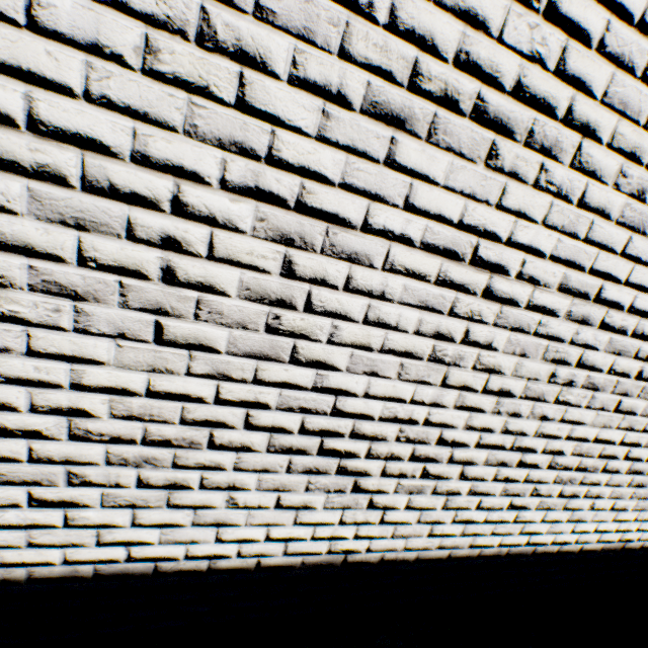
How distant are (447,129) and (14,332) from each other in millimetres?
1621

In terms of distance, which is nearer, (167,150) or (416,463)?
(167,150)

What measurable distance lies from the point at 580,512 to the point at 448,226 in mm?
2474

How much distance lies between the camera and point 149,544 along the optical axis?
5.04 ft

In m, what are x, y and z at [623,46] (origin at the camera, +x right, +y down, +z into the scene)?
(1.08, -1.01, 1.17)

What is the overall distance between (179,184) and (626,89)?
169 cm

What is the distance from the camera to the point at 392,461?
170 centimetres

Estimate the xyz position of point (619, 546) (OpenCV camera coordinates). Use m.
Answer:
(2.46, 1.85, 2.70)

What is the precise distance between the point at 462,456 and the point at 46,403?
1949 millimetres

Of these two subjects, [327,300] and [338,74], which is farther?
[327,300]

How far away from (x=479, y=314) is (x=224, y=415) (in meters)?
1.21

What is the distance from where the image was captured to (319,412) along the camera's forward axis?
148 centimetres

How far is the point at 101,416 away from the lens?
1245 mm

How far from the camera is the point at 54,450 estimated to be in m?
1.25

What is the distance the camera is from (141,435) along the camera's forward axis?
131 cm

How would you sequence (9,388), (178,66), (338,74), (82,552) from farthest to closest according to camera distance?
(82,552), (9,388), (338,74), (178,66)

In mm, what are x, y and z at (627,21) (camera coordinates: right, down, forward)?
(1072, -1069, 1146)

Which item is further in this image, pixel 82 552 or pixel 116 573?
pixel 116 573

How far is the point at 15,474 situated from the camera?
4.11 ft

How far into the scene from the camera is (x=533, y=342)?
1.62 m

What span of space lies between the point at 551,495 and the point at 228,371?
2313 mm

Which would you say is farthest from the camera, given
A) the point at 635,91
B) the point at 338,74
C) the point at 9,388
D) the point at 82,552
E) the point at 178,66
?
the point at 82,552

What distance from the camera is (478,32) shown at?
1.05 metres
